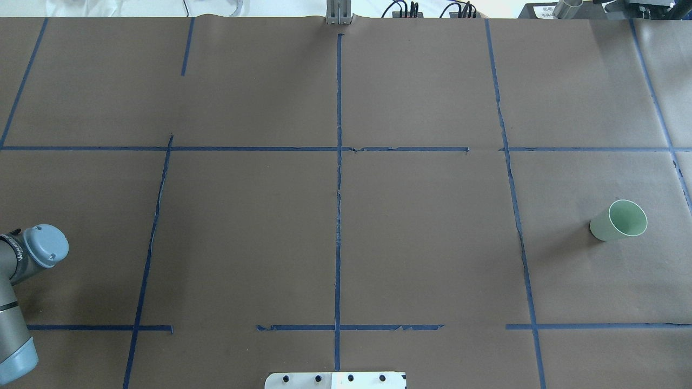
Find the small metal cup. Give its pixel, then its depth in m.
(562, 10), 1.078 m
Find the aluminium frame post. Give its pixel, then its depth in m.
(338, 12), 0.989 m
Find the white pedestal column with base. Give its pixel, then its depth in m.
(307, 380), 0.710 m
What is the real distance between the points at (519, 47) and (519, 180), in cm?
39.4
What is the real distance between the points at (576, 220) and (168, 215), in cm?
90.1
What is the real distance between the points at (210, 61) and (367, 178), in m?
0.517
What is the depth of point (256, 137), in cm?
90.6
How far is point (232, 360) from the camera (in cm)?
73.4
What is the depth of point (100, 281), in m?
0.787
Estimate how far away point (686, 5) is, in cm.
108.3
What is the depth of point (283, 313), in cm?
76.6
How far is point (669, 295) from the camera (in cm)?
79.0
